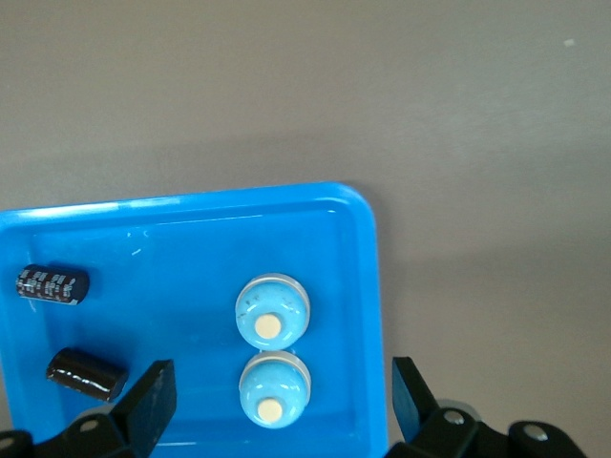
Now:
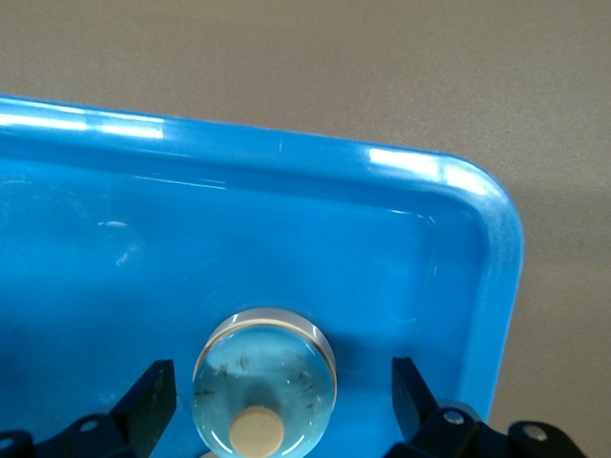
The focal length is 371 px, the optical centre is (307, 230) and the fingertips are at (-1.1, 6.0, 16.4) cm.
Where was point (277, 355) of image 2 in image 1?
[272, 291]
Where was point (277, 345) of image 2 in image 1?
[272, 287]
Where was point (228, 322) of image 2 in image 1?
[248, 283]
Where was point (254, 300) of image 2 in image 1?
[259, 270]
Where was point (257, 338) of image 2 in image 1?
[262, 286]
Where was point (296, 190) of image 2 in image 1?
[265, 211]
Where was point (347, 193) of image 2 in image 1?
[290, 207]
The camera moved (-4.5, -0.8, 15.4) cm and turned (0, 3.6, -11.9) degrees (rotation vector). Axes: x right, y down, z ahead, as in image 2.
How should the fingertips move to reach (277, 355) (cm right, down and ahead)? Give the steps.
Match in image 1: (272, 291)
Lens distortion: small
With the camera's turn undone = (272, 291) rotated by (0, -3.6, 11.9) degrees = (236, 281)
Disparity in y = 281 − 355 = -74 px
Pixels from centre = 281 − 230 = 51 px
Depth = (focal length × move down − pixels from centre × move ahead) / disparity = (371 × (-0.8) − 51 × 15.4) / (-74) = (-296.8 − 785.4) / (-74) = -1082.2 / (-74) = 14.6 cm
Right of the camera = (x − centre x) × depth / focal length = (277 − 307) × 14.6 / 371 = -1.2 cm
Down from the camera = (y − centre y) × depth / focal length = (355 − 230) × 14.6 / 371 = 4.9 cm
From the fingertips = (right, down, depth) − fingertips = (-1.2, 4.9, 14.6) − (-1.1, 6.0, 16.4) = (-0.1, -1.1, -1.8) cm
Between the fingers? maybe
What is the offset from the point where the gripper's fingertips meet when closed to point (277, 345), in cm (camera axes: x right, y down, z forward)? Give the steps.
Match in image 1: (272, 287)
Lens distortion: small
With the camera's turn undone = (272, 287) rotated by (0, -3.6, 11.9) degrees = (237, 277)
Disparity in y = 277 − 345 = -68 px
Pixels from centre = 277 − 230 = 47 px
Depth = (focal length × move down − pixels from centre × move ahead) / disparity = (371 × (-0.8) − 47 × 15.4) / (-68) = (-296.8 − 723.8) / (-68) = -1020.6 / (-68) = 15.0 cm
Right of the camera = (x − centre x) × depth / focal length = (277 − 307) × 15.0 / 371 = -1.2 cm
Down from the camera = (y − centre y) × depth / focal length = (345 − 230) × 15.0 / 371 = 4.6 cm
From the fingertips = (right, down, depth) − fingertips = (-1.2, 4.6, 15.0) − (-1.1, 6.0, 16.4) = (-0.1, -1.4, -1.4) cm
Between the fingers? maybe
